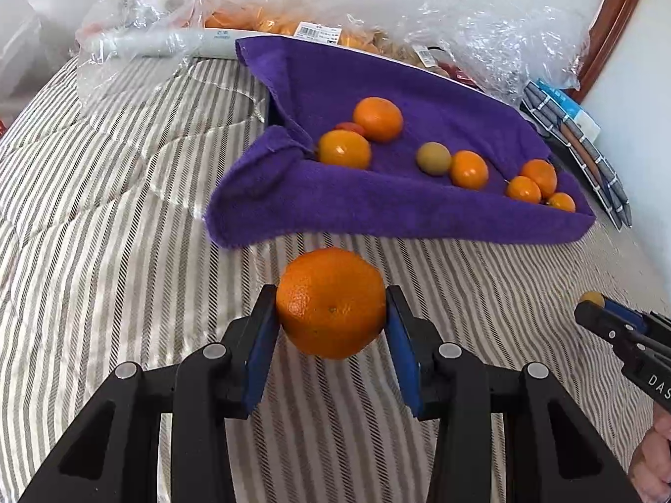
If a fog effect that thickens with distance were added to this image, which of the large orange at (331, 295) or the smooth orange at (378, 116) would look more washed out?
the smooth orange
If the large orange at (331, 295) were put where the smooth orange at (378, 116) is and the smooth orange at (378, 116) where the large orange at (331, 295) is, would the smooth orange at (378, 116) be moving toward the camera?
yes
